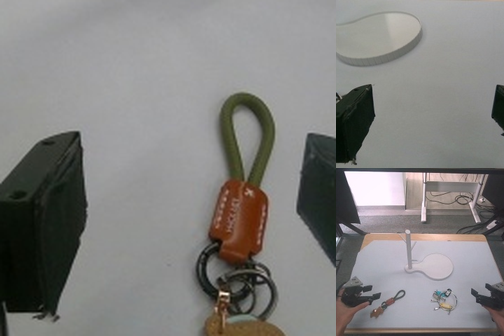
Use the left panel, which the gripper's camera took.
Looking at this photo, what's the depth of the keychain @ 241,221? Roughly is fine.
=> The depth is 7 in.
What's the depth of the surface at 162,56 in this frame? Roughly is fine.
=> 9 in.
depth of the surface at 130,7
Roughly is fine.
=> 10 in, roughly.
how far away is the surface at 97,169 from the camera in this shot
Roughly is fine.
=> Maybe 8 in.
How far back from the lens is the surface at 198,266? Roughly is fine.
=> 7 in.
